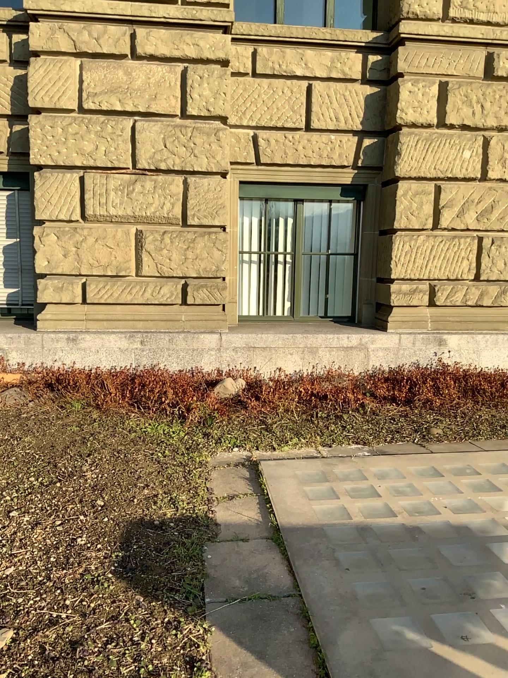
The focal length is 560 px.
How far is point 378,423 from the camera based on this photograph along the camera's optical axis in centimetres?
457

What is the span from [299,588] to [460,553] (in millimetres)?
808

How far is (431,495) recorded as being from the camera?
3250 millimetres

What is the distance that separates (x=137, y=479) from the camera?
346 centimetres

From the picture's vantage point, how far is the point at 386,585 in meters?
2.38

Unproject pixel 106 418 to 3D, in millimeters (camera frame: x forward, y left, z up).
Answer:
(4547, 1192, -704)

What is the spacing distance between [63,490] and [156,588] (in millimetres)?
1131

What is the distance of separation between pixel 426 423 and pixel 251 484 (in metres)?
1.77

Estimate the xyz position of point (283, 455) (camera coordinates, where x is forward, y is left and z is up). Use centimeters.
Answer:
(401, -22, -88)

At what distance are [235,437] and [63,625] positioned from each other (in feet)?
7.69

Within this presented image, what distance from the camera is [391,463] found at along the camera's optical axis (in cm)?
381

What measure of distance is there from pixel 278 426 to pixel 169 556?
202 centimetres

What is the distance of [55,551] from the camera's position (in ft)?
8.54

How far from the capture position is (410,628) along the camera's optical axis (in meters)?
2.11

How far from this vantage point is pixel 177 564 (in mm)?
2551

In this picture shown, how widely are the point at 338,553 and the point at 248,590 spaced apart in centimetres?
50

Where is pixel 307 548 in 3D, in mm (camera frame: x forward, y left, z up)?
(2684, -258, -1036)

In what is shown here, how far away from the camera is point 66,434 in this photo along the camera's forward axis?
414 cm
